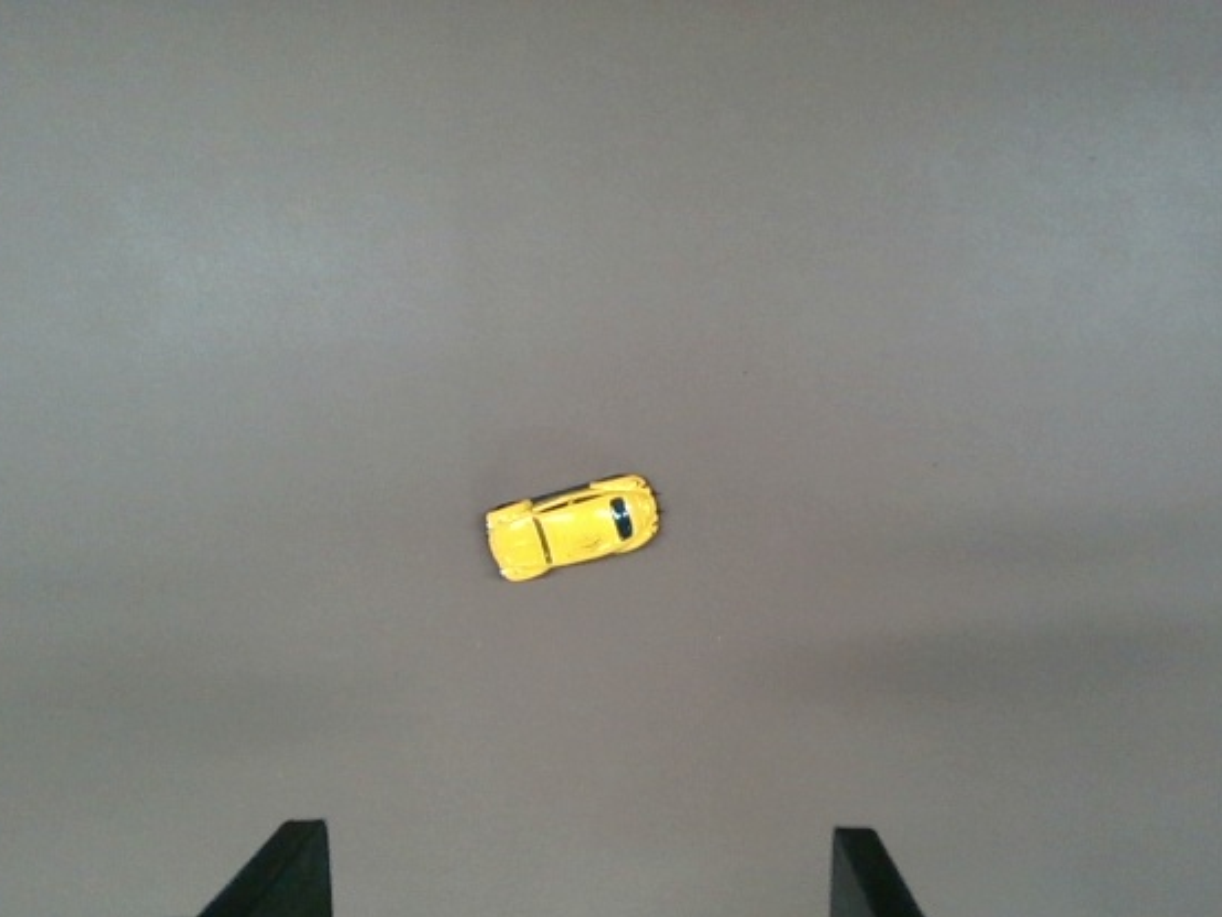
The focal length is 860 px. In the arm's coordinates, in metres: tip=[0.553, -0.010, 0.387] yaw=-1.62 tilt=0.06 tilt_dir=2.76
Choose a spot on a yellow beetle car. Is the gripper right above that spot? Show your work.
Yellow beetle car: at (606, 518)
Spot straight below the gripper: (631, 531)
Gap right in the picture ≈ -0.014 m
Gap up in the picture ≈ 0.009 m
Picture right, in the arm's axes = (cos(yaw), sin(yaw)) = (cos(-1.62), sin(-1.62)) = (-0.049, -0.999)
Picture up, in the arm's axes = (-sin(yaw), cos(yaw)) = (0.999, -0.049)
Move = gap right * picture right + gap up * picture up = -0.014 * (-0.049, -0.999) + 0.009 * (0.999, -0.049) = (0.010, 0.014) m
Goal = tip + move = (0.553, -0.010) + (0.010, 0.014) = (0.563, 0.004) m
Length of the move = sqrt(0.010^2 + 0.014^2) = 0.017 m
Lined up (within 0.02 m)? 0.017 < 0.02, so yes
